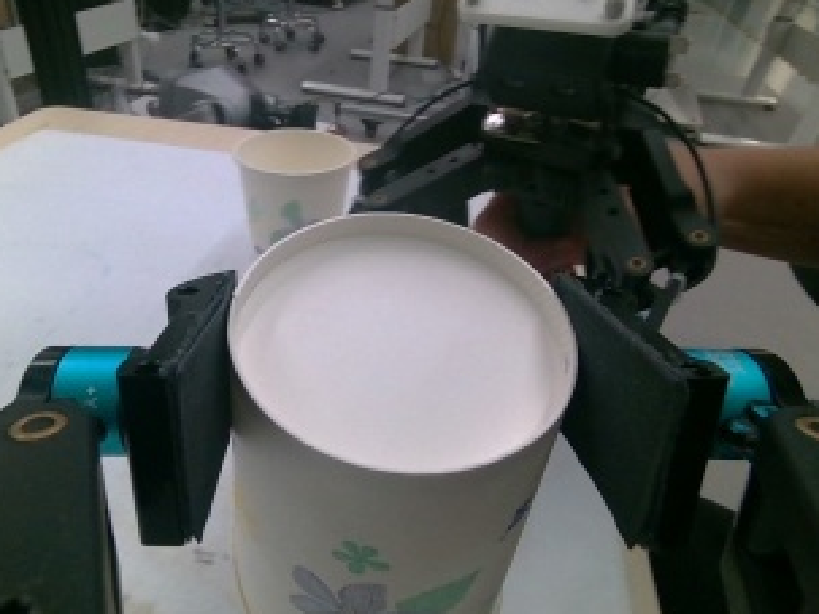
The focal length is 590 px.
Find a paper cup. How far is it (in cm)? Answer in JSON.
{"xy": [401, 339], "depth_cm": 9.3}
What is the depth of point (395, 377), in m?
0.087
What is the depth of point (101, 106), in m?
2.233
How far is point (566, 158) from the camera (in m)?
0.210
